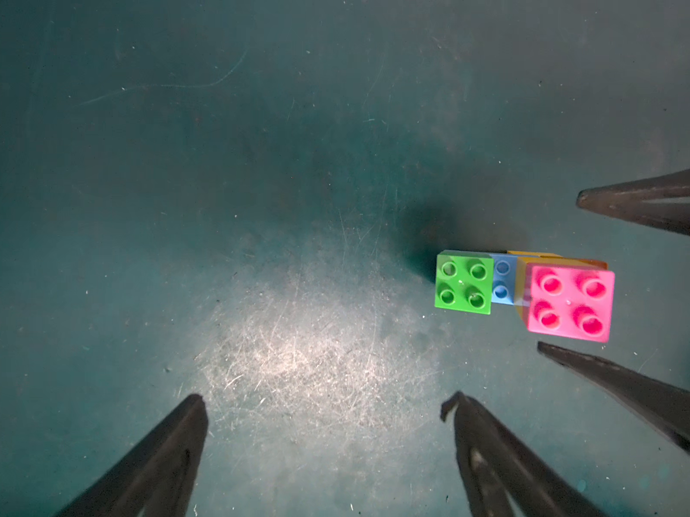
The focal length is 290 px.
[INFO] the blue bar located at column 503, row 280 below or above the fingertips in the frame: Above.
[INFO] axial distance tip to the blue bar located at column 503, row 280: 0.09m.
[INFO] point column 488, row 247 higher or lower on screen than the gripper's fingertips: Higher.
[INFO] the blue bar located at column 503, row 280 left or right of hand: Right.
